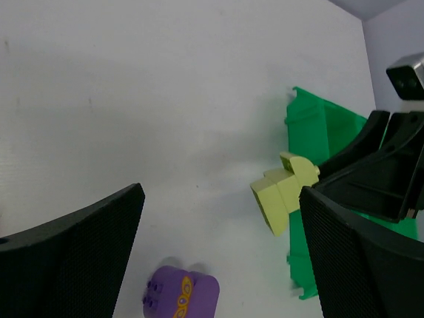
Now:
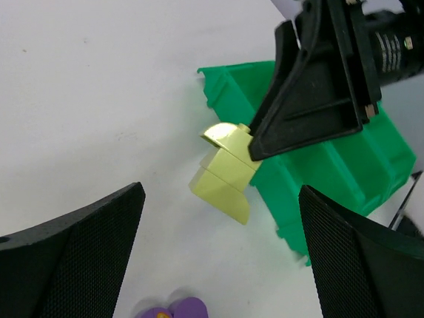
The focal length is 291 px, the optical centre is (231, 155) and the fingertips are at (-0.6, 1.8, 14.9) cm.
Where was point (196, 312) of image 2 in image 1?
[212, 290]
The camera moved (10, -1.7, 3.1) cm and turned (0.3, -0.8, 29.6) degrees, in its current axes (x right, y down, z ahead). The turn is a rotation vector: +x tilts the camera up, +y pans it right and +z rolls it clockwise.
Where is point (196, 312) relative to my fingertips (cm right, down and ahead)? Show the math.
Same point in image 1: (212, 290)
Lens distortion: small
Corrected for the turn = (212, 290) rotated by (-0.3, 0.8, -29.6) degrees = (286, 283)
Parallax in x = 286 - 196 = 90 px
Pixels from centre = 286 - 231 = 55 px
Depth = (focal length × move right - pixels from centre × move ahead) / parallax = (291 × 10 - 55 × 3.1) / 90 = (2910 - 170.5) / 90 = 2739.5 / 90 = 30.4 cm
Right of the camera ≈ -3.7 cm
Down from the camera ≈ 16.6 cm
From the fingertips = (right, down, depth) - fingertips = (-3.7, 16.6, 30.4) - (-0.6, 1.8, 14.9) = (-3.1, 14.8, 15.5) cm
Would the fingertips close on that exact spot? no
